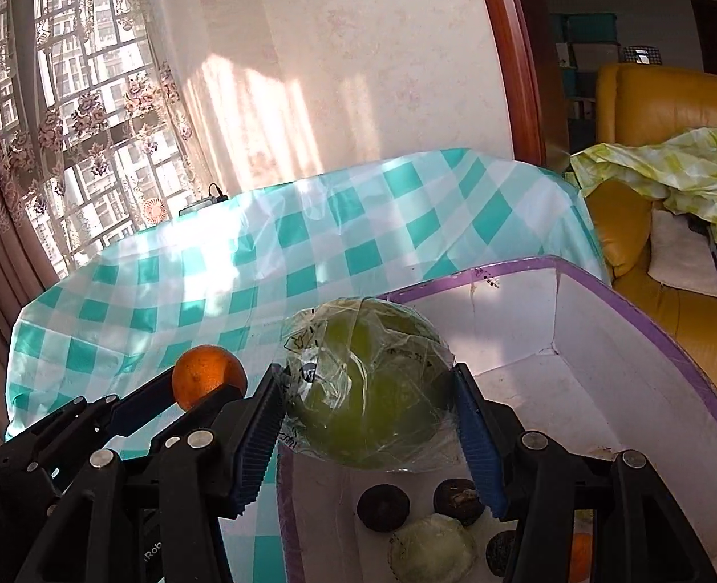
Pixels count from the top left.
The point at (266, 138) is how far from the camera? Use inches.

42.8 in

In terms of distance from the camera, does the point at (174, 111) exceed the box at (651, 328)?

yes

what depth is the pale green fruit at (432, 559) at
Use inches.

7.0 in

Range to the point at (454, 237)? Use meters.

0.471 m

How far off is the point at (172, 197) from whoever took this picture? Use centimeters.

139.4 cm

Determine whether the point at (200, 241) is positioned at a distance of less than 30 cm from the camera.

no

